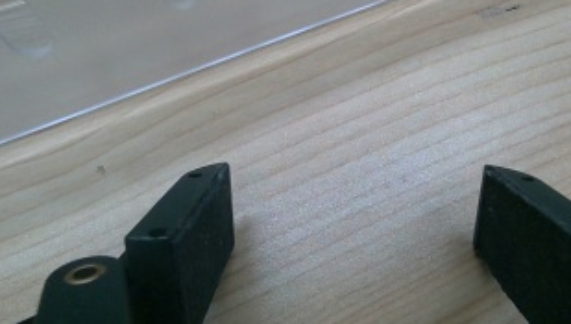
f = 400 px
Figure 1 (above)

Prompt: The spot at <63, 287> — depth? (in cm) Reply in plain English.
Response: That's 6.6 cm.

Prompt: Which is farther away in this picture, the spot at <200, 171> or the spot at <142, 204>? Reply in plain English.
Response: It's the spot at <142, 204>.

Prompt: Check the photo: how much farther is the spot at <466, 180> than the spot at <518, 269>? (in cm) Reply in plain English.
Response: 6.9 cm more distance.

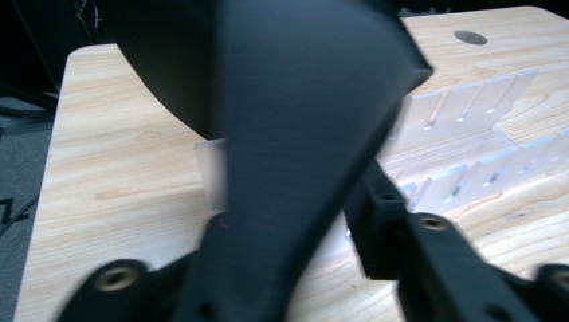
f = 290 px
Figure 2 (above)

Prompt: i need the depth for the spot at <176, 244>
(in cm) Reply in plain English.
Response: The depth is 23.7 cm.

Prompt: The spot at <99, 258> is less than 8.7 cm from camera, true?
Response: No.

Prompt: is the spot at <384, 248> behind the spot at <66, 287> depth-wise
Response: No.

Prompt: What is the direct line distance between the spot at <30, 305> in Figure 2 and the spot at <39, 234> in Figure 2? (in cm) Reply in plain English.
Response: roughly 4.9 cm

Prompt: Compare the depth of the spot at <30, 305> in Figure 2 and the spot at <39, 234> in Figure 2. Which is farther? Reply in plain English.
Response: The spot at <39, 234> in Figure 2 is further away.

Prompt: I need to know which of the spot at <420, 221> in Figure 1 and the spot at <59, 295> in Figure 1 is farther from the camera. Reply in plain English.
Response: The spot at <420, 221> in Figure 1 lies farther out.

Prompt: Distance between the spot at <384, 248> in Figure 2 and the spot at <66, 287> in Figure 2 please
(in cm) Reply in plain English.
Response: approx 19.8 cm

